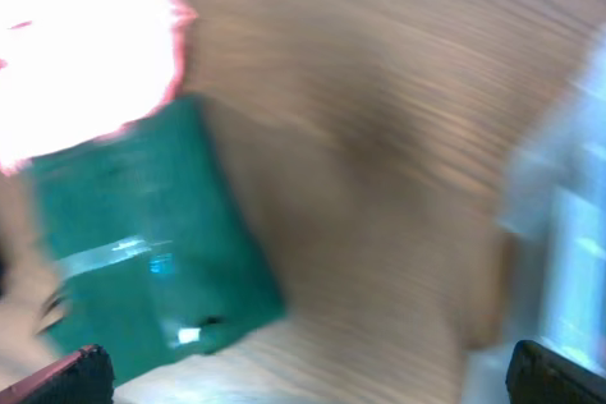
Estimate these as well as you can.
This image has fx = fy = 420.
Prompt: You're trying to reach the green cloth seen at (132, 189). Move left or right?
Response: Easy: left.

Prompt: What's the along-axis gap between the gripper tips and the green cloth seen at (132, 189)?
Response: I'd say 173 mm.

